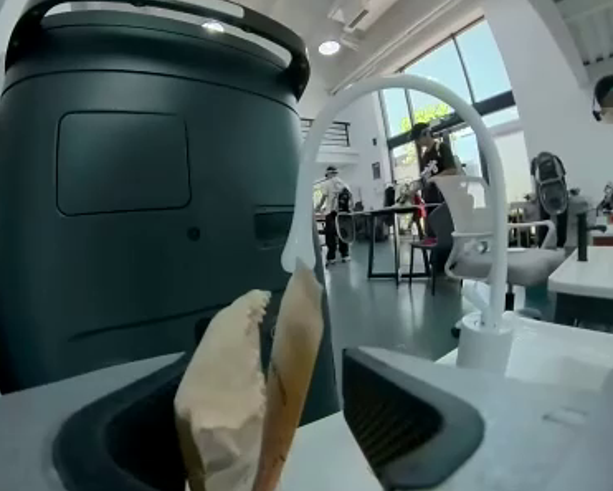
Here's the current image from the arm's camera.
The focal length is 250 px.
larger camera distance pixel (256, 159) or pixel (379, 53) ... pixel (379, 53)
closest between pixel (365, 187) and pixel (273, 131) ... pixel (273, 131)
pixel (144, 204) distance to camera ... 0.248 meters
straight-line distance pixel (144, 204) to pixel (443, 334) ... 1.663 meters
